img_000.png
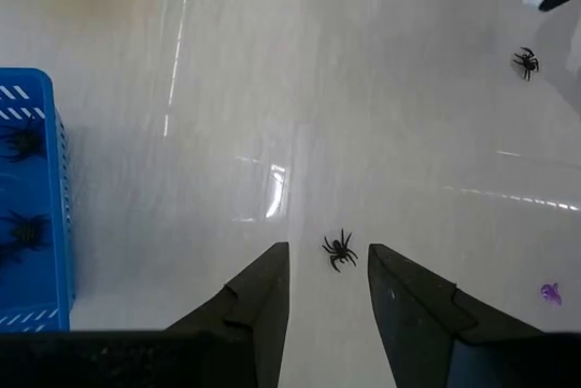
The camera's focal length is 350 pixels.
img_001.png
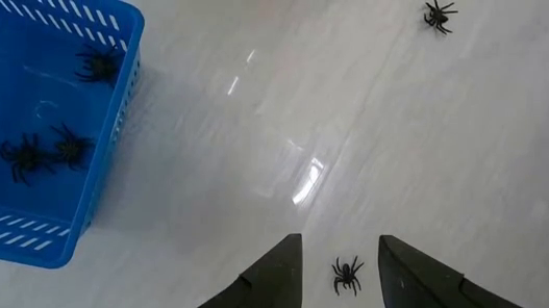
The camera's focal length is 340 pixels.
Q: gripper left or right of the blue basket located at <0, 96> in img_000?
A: Right
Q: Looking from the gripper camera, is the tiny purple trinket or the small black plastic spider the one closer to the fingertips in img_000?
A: The small black plastic spider
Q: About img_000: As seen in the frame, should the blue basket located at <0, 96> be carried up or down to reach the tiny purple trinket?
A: Down
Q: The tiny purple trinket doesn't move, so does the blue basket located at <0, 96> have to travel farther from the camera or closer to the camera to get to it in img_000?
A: Farther
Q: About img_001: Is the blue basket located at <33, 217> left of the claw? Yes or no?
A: Yes
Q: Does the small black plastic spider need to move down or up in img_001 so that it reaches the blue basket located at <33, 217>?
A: Down
